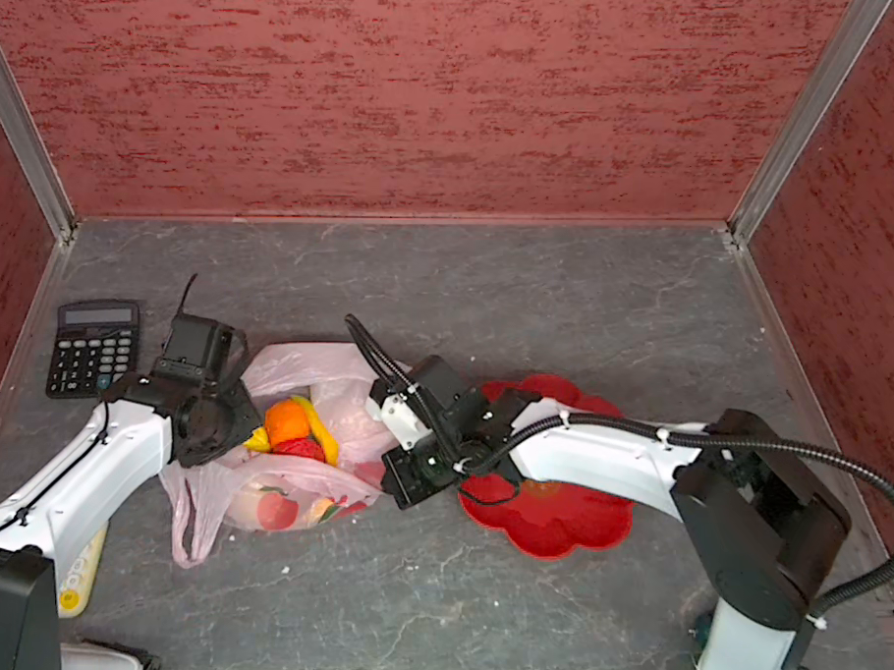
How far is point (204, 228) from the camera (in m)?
1.23
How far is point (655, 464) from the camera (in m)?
0.53
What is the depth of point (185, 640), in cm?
81.5
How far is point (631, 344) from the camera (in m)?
1.09
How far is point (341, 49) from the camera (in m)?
1.01
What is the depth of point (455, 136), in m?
1.13
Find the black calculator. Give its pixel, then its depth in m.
(96, 346), 1.042 m
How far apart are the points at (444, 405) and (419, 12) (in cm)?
54.7
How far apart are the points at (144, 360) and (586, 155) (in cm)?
76.8
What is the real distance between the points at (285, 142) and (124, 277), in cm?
34.3
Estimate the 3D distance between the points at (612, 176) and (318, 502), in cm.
72.9
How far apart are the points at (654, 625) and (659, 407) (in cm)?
30.3
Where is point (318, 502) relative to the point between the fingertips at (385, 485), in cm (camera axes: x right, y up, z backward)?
-8.3, -1.6, 1.8
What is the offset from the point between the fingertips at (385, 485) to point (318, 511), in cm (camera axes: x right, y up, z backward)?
-8.3, -2.8, 1.2
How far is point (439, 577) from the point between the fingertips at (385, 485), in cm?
12.5
